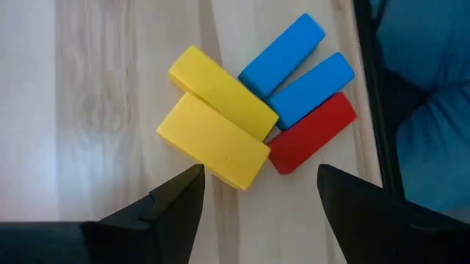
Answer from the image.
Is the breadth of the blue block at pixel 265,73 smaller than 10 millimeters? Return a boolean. false
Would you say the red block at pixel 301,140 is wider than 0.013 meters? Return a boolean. true
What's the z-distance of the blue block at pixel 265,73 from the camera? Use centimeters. 16.5 centimeters
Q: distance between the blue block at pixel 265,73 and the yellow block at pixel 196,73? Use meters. 0.048 meters
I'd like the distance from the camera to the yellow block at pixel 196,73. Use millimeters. 150 millimeters
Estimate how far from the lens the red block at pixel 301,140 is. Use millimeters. 164 millimeters
